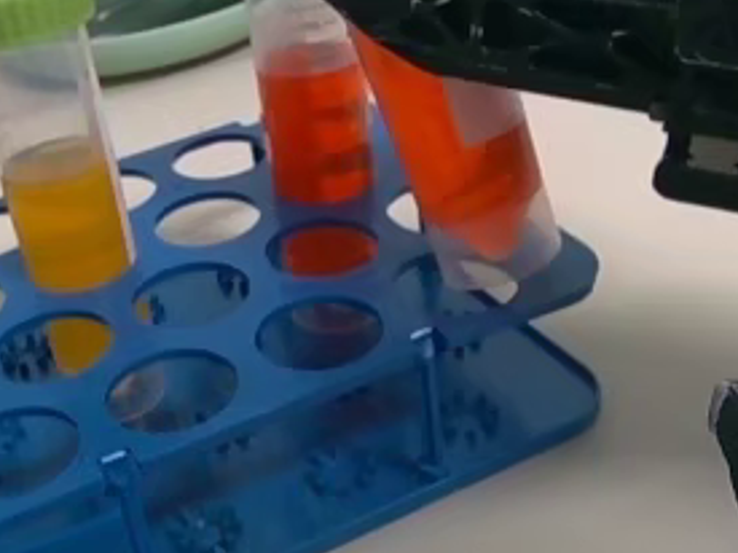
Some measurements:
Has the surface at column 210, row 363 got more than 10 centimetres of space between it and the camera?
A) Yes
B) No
A)
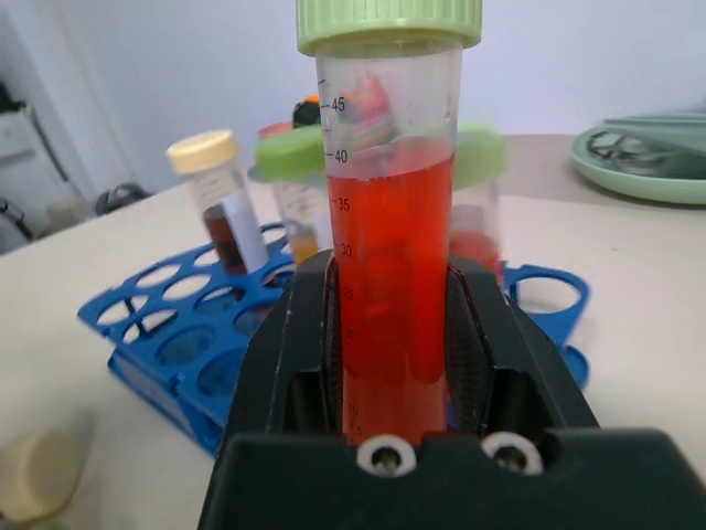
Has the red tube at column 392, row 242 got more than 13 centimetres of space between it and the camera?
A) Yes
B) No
B)
